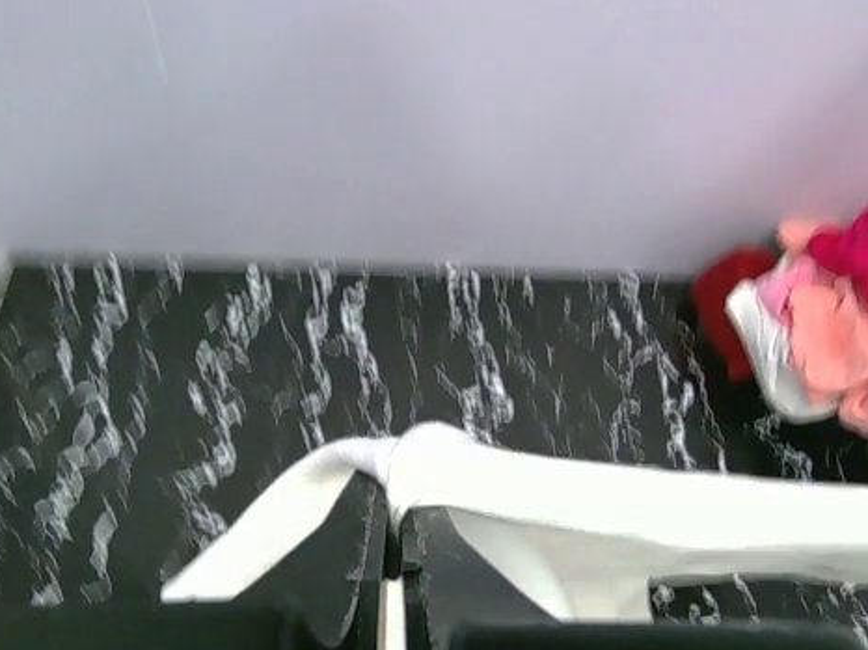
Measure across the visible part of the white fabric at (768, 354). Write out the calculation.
Physical span ≈ 16.2 cm
Edge pixels: (729, 294), (813, 421)
Apparent span = √((813 - 729)² + (421 - 294)²) = 152 px
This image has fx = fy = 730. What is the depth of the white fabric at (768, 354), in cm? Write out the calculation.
Depth = focal length × physical span / apparent span = 730 × 16.2 / 152 = 77.8 cm
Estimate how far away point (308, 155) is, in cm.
73.3
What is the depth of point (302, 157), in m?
0.732
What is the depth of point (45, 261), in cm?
80.1
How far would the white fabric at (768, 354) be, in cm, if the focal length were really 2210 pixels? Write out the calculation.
Depth = focal length × physical span / apparent span = 2210 × 16.2 / 152 = 235.5 cm
